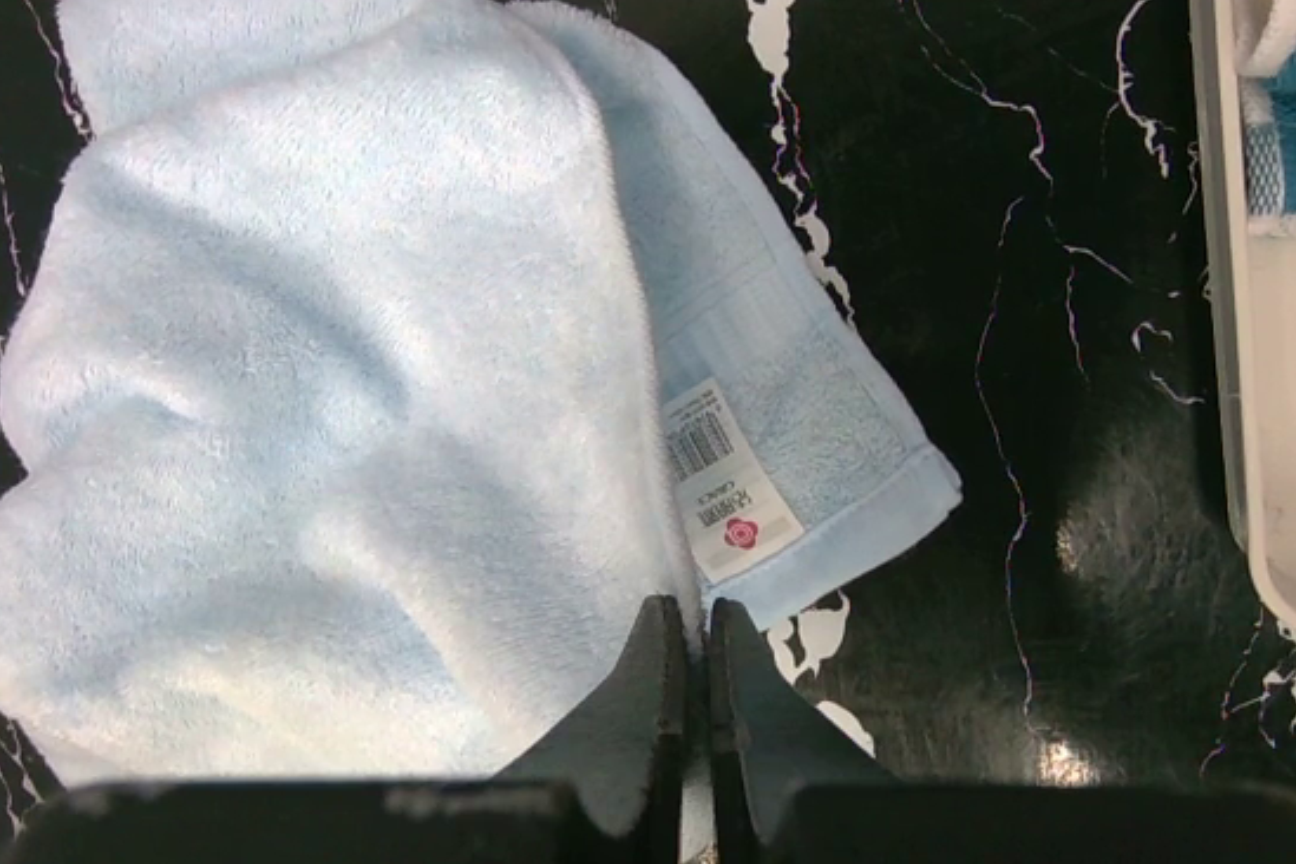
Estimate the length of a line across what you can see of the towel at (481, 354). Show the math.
Real size ≈ 20.2 cm
Edge pixels: (8, 354), (865, 354)
Size in the image = 865 - 8 = 857 px
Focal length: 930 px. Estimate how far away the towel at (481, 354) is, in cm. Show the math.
Distance = focal length × real size / size in the image = 930 × 20.2 / 857 = 21.9 cm
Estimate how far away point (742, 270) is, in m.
0.228
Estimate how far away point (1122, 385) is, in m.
0.218
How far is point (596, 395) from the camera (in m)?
0.187
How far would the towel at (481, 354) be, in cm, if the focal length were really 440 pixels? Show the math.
Distance = focal length × real size / size in the image = 440 × 20.2 / 857 = 10.4 cm
